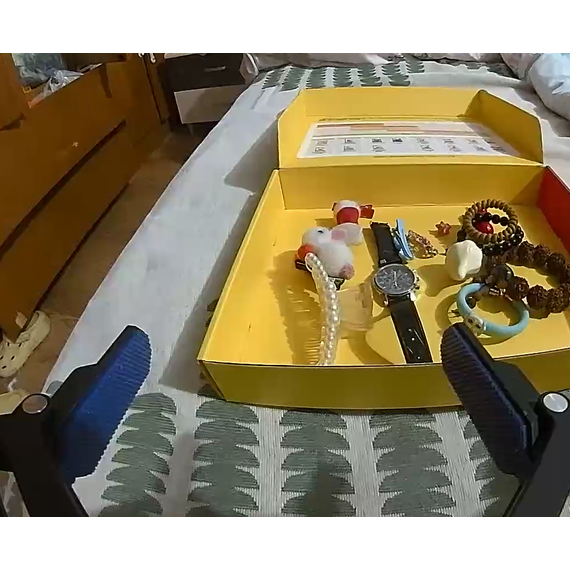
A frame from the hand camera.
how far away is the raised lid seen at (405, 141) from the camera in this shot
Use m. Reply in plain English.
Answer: In this image, the depth of the raised lid seen at (405, 141) is roughly 0.422 m.
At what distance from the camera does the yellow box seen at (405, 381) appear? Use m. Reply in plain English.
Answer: By my estimate, the yellow box seen at (405, 381) is 0.207 m from the camera.
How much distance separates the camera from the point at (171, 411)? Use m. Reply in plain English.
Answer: The depth of the point at (171, 411) is 0.259 m.
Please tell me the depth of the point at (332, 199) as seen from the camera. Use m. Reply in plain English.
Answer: The distance from the camera to the point at (332, 199) is 0.409 m.
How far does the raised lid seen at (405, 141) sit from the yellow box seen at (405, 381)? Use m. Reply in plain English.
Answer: Between the yellow box seen at (405, 381) and the raised lid seen at (405, 141), the distance is 0.331 m.
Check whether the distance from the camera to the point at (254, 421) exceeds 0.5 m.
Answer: No.
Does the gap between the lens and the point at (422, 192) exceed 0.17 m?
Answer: Yes.
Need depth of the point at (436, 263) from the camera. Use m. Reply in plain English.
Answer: From where the picture was taken, the point at (436, 263) is about 0.320 m away.
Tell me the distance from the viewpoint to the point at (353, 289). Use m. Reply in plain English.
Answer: Looking through the camera, the point at (353, 289) is about 0.277 m away.
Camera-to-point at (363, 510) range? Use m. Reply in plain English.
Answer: The camera is separated from the point at (363, 510) by 0.201 m.
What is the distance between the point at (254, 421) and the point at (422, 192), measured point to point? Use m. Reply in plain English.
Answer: The point at (422, 192) lies at a distance from the point at (254, 421) of about 0.298 m.
